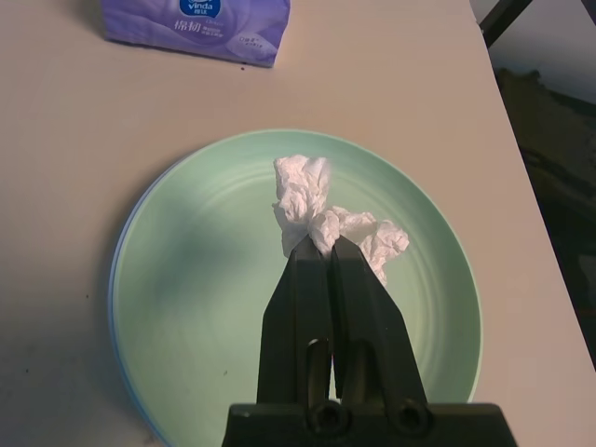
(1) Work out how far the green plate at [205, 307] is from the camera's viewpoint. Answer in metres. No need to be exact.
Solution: 0.20 m
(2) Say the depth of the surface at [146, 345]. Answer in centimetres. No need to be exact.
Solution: 18 cm
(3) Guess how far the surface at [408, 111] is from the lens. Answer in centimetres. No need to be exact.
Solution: 33 cm
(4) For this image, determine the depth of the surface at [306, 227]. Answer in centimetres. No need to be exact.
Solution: 13 cm
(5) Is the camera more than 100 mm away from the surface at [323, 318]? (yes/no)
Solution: No
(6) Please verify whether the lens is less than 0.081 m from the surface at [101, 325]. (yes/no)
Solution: No
